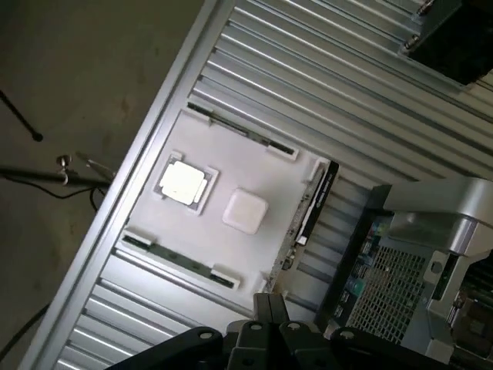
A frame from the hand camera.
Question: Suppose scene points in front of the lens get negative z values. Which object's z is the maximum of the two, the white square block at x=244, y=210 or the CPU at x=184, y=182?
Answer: the white square block

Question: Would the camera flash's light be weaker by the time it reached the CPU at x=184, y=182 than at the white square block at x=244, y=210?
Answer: yes

